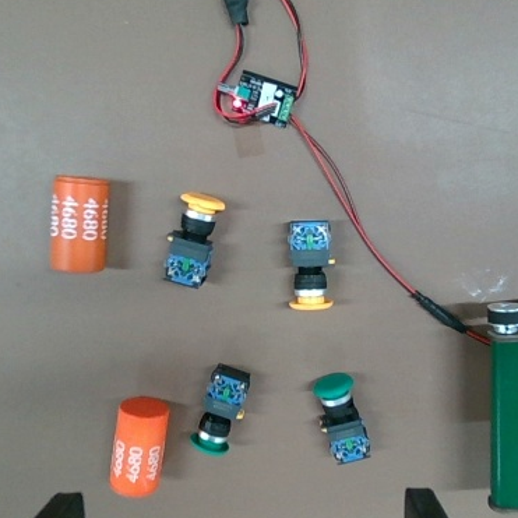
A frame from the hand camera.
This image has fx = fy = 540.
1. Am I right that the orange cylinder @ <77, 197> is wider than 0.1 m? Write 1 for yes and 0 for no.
0
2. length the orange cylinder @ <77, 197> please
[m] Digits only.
0.078
